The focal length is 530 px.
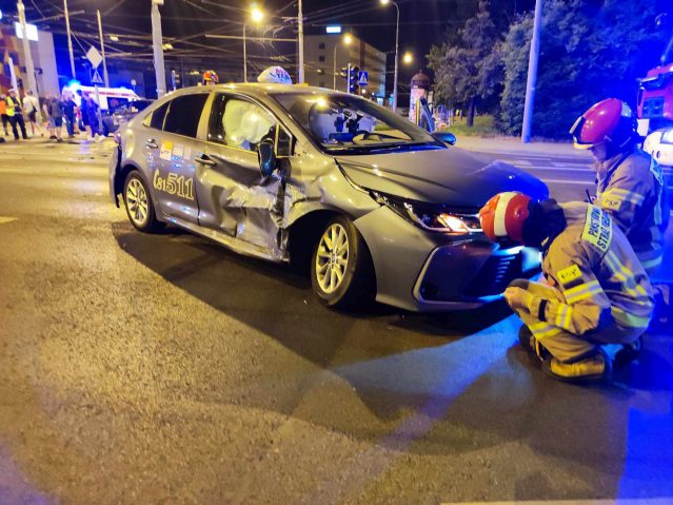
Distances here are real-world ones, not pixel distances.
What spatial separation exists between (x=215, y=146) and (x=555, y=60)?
23.6 m

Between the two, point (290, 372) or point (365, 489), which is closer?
point (365, 489)

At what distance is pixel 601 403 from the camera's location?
2876mm

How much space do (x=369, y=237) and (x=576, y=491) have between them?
6.25ft

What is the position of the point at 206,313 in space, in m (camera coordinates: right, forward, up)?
(-0.97, 3.97, -0.46)

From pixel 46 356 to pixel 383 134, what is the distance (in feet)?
10.8

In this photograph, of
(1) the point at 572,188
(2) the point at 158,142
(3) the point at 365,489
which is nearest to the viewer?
(3) the point at 365,489

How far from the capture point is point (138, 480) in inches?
87.3

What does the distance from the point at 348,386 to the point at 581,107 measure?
25.8 meters

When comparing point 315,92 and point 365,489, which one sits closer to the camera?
point 365,489

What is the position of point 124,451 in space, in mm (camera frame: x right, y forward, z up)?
(-959, 2396, -902)

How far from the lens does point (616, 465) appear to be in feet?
7.80

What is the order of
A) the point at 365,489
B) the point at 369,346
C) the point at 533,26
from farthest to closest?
1. the point at 533,26
2. the point at 369,346
3. the point at 365,489

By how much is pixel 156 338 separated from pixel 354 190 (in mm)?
1671

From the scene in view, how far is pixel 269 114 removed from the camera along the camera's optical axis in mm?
4480

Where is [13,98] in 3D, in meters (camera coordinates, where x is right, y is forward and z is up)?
(-11.64, 19.03, 5.54)

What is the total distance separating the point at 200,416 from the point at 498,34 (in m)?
31.5

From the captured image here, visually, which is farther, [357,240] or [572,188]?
[572,188]

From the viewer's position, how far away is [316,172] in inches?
155

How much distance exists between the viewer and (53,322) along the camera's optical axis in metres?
3.76

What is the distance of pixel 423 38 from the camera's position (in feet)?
217

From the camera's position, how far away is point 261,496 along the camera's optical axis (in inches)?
84.6

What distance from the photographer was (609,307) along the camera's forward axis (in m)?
2.86
